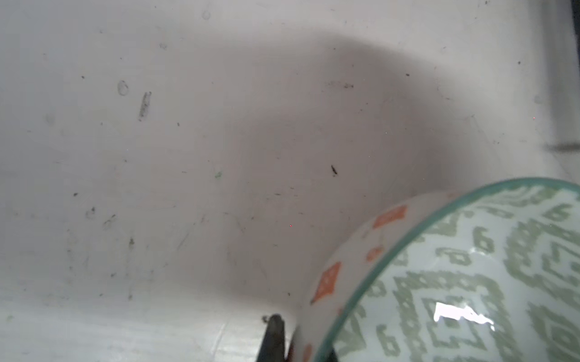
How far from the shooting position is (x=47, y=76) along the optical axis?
0.12 metres

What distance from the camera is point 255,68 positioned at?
13.0 centimetres

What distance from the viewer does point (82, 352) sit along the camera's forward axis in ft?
0.41

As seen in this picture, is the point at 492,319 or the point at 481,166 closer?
the point at 492,319

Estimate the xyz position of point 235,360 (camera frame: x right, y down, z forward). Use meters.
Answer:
(-0.023, 0.069, 0.134)

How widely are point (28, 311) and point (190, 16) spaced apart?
0.411 ft

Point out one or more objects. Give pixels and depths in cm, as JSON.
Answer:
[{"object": "pale teal patterned bowl", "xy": [495, 312], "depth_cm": 11.9}]

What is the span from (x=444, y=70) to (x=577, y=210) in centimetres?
8.4

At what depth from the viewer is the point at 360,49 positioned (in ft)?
0.45

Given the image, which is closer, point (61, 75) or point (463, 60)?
point (61, 75)

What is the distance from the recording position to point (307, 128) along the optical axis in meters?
0.14

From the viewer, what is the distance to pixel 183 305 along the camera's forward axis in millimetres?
130

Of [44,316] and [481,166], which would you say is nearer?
[44,316]

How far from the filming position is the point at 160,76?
12.5 centimetres

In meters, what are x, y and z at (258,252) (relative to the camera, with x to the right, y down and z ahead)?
(-0.013, 0.028, 0.134)

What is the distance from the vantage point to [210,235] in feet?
0.43

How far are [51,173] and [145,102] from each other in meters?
0.04
